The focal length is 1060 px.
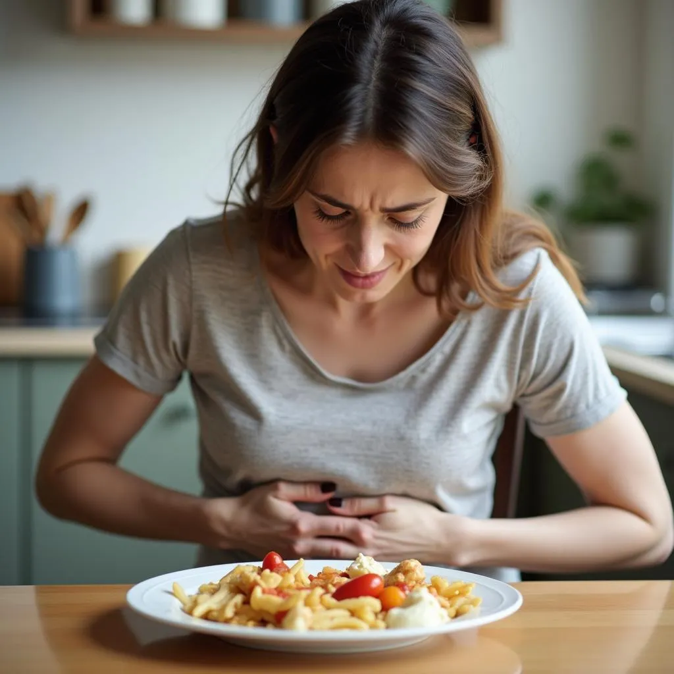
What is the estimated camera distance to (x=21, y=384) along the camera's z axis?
2.47m

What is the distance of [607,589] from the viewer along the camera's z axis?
103 cm

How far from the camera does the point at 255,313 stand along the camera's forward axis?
55.2 inches

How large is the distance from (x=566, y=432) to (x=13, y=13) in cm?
233

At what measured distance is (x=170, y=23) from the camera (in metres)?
2.90

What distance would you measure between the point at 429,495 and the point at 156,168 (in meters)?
2.03

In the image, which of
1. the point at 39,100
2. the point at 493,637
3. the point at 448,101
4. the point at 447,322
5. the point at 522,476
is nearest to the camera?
the point at 493,637

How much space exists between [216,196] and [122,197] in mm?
277

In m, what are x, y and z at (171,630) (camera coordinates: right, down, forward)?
(-0.14, 0.25, 0.89)

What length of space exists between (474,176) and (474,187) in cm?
2

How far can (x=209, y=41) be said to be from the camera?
308 cm

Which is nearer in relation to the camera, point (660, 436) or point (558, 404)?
point (558, 404)

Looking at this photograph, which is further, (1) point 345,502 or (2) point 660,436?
(2) point 660,436

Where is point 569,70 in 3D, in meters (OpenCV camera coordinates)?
(0.71, -0.81, 3.22)

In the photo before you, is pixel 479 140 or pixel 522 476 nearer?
pixel 479 140

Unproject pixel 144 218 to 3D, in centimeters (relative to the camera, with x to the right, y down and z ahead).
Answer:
(-57, -35, 314)

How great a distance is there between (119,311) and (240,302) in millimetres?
159

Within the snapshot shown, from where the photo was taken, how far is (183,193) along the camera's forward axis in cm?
315

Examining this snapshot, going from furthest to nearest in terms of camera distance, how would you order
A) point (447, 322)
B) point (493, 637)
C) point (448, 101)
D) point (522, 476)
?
point (522, 476) > point (447, 322) > point (448, 101) > point (493, 637)

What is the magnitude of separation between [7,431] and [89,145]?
0.99m

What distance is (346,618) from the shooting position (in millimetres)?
815

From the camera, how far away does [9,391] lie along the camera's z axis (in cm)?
247

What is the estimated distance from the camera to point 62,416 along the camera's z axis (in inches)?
55.6
